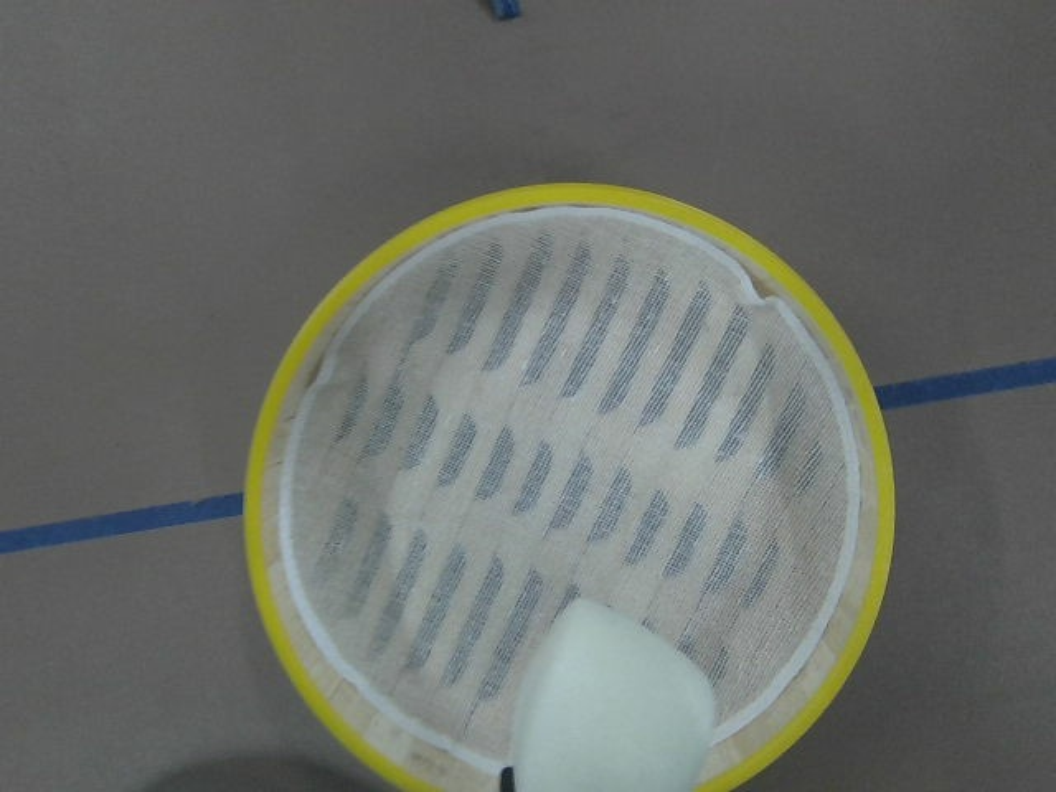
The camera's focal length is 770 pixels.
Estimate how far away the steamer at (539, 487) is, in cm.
27.1
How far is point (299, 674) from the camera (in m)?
0.28
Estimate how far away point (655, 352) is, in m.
0.29
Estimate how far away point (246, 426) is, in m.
0.33
